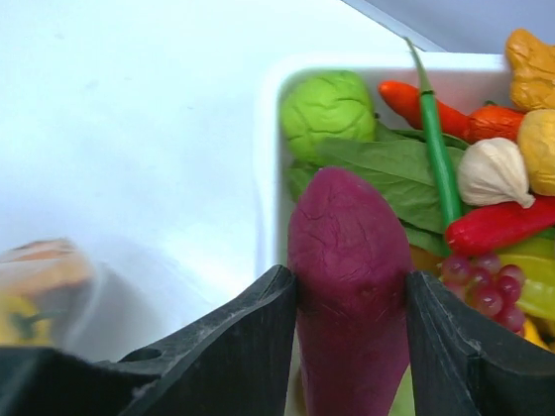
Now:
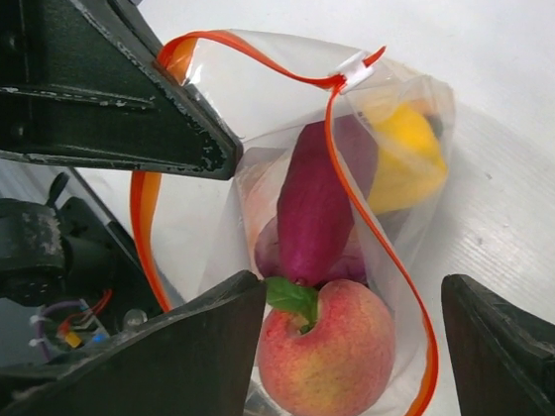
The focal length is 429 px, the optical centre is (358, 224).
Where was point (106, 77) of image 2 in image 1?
moved
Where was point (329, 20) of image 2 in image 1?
[5, 138]
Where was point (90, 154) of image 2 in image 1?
moved
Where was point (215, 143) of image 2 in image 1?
moved
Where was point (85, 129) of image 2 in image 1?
moved
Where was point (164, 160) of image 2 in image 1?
moved
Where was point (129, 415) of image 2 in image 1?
on the gripper
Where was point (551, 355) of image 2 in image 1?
on the gripper
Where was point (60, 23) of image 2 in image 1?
moved
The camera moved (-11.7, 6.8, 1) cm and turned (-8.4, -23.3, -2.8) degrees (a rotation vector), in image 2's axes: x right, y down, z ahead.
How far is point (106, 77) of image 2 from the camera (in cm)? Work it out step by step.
In image 1: it moved, so can't triangulate
Estimated depth ≈ 15.0 cm
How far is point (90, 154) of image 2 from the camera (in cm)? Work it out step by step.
In image 1: it moved, so can't triangulate
Estimated depth ≈ 16.0 cm
